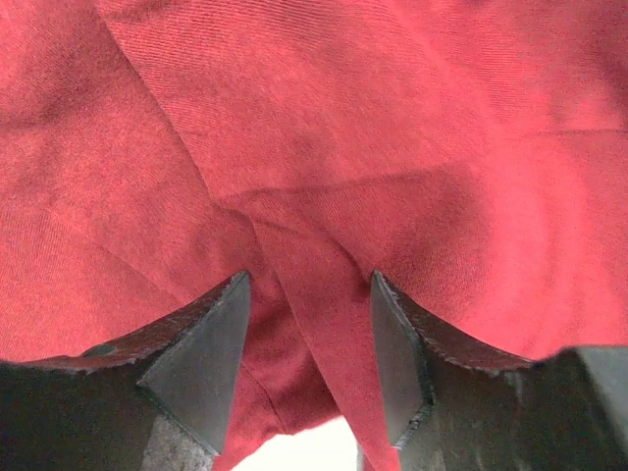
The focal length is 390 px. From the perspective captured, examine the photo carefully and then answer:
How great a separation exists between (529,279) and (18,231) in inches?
7.93

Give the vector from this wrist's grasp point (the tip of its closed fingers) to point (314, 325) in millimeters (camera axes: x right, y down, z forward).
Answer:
(2, 19, 7)

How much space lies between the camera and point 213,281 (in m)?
0.154

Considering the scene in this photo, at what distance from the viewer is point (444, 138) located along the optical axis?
13.6 cm

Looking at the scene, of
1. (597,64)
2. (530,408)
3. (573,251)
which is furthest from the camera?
(573,251)

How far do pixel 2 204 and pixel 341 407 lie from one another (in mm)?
153

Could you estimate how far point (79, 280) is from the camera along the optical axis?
0.149 m

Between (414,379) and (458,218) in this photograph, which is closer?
(414,379)

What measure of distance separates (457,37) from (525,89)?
32 mm

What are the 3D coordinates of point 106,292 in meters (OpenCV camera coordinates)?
(-0.085, 0.024, 0.152)

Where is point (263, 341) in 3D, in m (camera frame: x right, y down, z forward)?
(-0.025, 0.046, 0.164)

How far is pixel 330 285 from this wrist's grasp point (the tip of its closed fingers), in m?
0.009

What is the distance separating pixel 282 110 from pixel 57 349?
0.136 m

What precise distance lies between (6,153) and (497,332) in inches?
7.70

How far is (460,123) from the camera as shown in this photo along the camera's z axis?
0.449 ft

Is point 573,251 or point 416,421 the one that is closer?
point 416,421

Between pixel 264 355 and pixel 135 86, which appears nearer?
pixel 135 86

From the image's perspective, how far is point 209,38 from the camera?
11.5 cm

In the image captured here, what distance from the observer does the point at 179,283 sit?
15.3 centimetres

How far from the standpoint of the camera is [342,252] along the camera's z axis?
146 millimetres

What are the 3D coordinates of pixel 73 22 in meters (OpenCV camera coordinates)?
(-0.076, -0.065, 0.117)

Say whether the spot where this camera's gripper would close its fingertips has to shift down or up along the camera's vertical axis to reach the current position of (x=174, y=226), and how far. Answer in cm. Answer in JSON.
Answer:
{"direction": "up", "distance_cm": 2.1}

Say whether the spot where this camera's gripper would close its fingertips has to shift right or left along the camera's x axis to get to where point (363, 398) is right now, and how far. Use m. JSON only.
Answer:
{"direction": "right", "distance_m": 0.024}

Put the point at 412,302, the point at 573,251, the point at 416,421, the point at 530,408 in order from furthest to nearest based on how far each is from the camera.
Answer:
the point at 573,251 > the point at 412,302 > the point at 416,421 > the point at 530,408

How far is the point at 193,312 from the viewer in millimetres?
101

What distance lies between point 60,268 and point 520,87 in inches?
7.25

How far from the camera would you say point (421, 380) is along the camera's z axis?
0.231 feet
